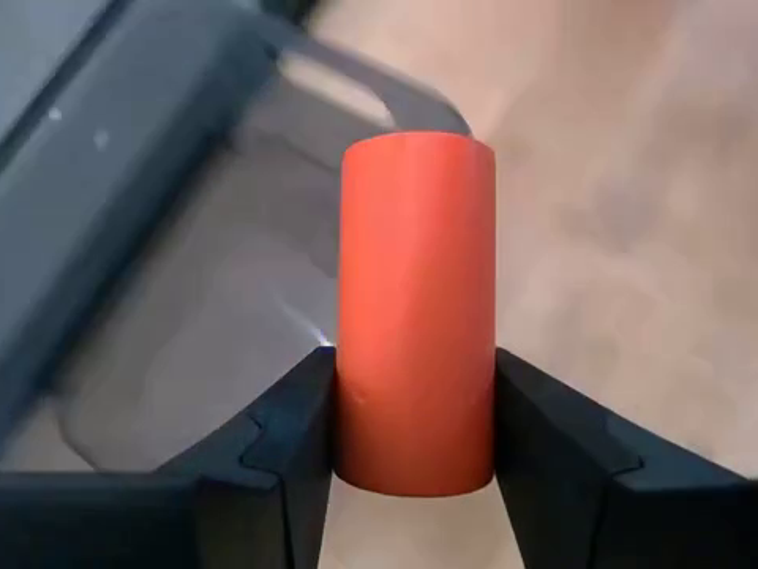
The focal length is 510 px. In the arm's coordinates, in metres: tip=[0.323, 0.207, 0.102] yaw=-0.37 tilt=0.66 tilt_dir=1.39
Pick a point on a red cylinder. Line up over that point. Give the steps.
Red cylinder: pixel (414, 301)
Spot straight below the gripper: (409, 378)
Gap right in the picture ≈ 0.003 m
Gap up in the picture ≈ 0.010 m
Picture right, in the arm's axes = (cos(yaw), sin(yaw)) = (cos(-0.37), sin(-0.37)) = (0.932, -0.362)
Picture up, in the arm's axes = (-sin(yaw), cos(yaw)) = (0.362, 0.932)
Move = gap right * picture right + gap up * picture up = 0.003 * (0.932, -0.362) + 0.010 * (0.362, 0.932) = (0.006, 0.008) m
Target = tip + move = (0.323, 0.207) + (0.006, 0.008) = (0.329, 0.215) m
Length of the move = sqrt(0.006^2 + 0.008^2) = 0.010 m
Already lined up (within 0.02 m)? 0.010 < 0.02, so yes
